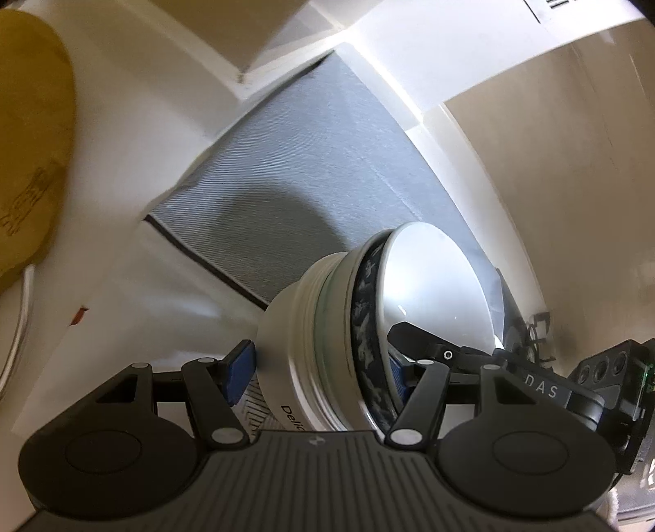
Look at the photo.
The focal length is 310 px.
- Estimate the distance from the camera to the white countertop at (122, 228). Roughly is fine.
- Roughly 14cm.
- Estimate the distance from the camera to the grey fabric mat at (310, 180). Roughly is fine.
- Roughly 23cm.
- Estimate the distance from the camera to the spot at (337, 172). Roughly is fine.
- Roughly 26cm.
